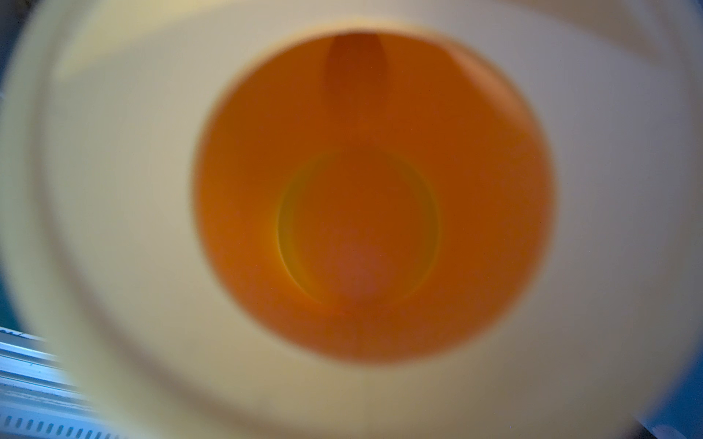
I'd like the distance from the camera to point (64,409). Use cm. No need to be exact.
31 cm
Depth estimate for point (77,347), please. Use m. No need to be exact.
0.05 m
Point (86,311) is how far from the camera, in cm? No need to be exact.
5 cm
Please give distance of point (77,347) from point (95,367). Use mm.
5 mm
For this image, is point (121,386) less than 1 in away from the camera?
No
